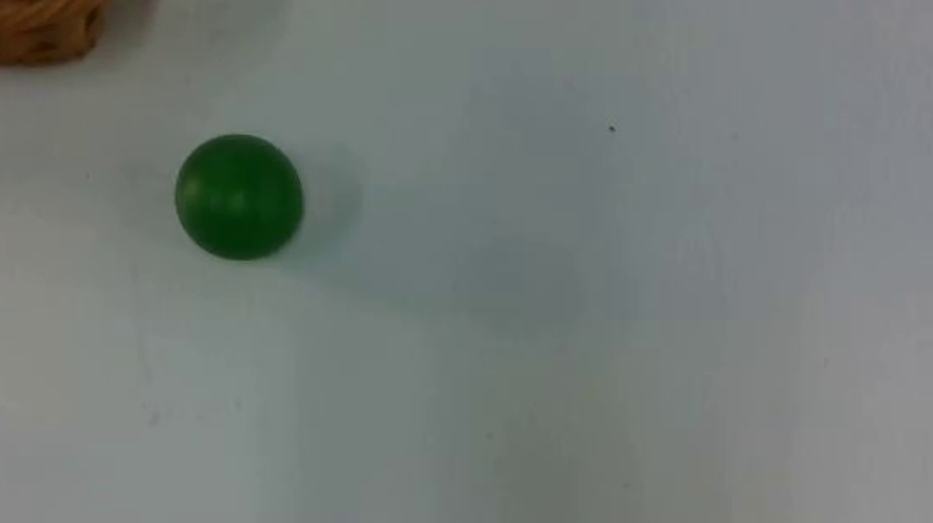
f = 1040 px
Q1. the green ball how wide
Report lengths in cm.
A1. Around 4.4 centimetres.

